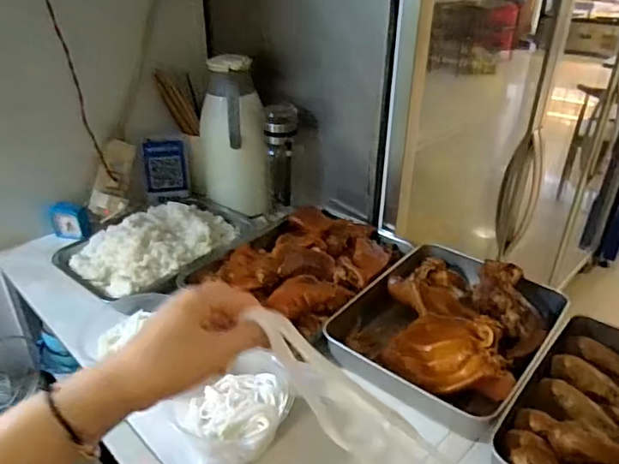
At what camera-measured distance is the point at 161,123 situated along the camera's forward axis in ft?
3.50

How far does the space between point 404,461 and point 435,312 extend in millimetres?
283

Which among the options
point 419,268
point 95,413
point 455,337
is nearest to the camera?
point 95,413

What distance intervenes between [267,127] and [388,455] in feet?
1.98

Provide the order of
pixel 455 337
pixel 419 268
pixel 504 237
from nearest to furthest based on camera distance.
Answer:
pixel 455 337 < pixel 419 268 < pixel 504 237

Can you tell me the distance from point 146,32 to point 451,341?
0.77 m

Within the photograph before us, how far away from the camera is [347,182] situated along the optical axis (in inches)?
38.72

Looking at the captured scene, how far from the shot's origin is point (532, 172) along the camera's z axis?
126.7 centimetres

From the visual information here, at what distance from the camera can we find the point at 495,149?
4.402 feet

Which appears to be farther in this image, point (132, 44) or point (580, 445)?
point (132, 44)

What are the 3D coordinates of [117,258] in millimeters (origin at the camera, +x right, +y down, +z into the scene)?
(-300, 42, 808)

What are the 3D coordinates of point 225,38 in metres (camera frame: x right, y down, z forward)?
(-0.174, -0.399, 1.067)

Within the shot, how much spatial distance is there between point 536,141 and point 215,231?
80.8 centimetres

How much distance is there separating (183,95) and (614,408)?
0.88m

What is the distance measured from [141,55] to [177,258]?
419 mm

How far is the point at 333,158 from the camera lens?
3.242ft

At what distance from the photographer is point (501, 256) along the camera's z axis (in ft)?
4.60

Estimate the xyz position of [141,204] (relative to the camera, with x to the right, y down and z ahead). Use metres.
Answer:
(-0.341, -0.056, 1.044)

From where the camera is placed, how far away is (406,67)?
787mm

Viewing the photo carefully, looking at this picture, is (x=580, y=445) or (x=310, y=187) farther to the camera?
(x=310, y=187)

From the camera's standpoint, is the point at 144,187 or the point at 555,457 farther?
the point at 144,187

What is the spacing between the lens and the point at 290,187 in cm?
97.0

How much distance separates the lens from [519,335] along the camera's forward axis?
71.8 cm
